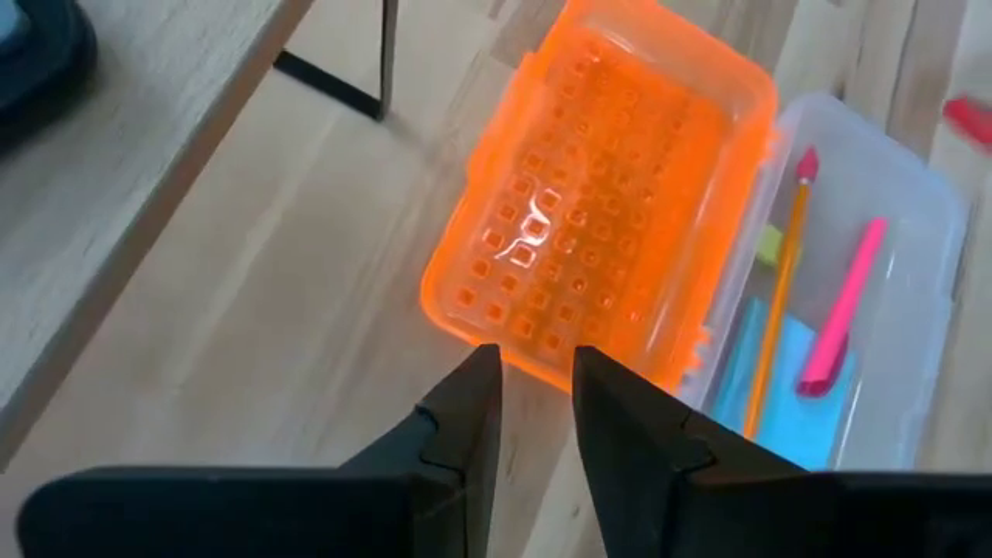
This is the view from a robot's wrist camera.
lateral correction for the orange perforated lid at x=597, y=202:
Right
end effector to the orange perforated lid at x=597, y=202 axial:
7 in
